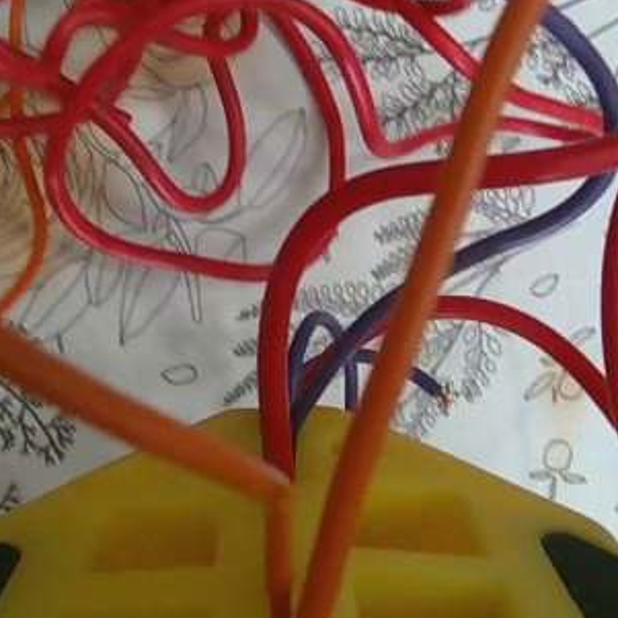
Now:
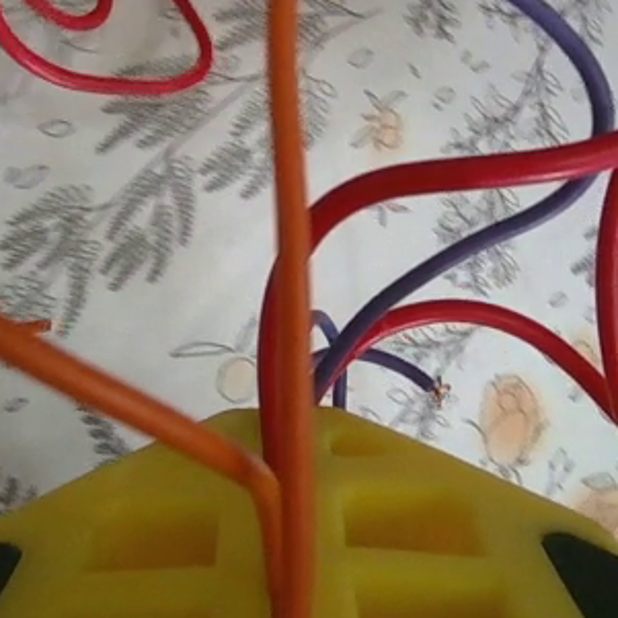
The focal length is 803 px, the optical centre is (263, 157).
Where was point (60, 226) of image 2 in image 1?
hidden
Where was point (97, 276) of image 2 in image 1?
hidden
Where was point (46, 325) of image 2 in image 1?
hidden
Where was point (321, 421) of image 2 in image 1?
on the gripper
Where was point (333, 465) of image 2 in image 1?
on the gripper
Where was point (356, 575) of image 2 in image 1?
on the gripper
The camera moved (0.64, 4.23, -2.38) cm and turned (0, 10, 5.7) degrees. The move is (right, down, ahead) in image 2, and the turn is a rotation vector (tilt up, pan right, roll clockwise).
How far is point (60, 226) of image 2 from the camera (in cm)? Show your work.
Match in image 1: hidden, so can't triangulate
Depth ≈ 14.4 cm
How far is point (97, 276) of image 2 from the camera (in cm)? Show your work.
Match in image 1: hidden, so can't triangulate
Depth ≈ 14.5 cm
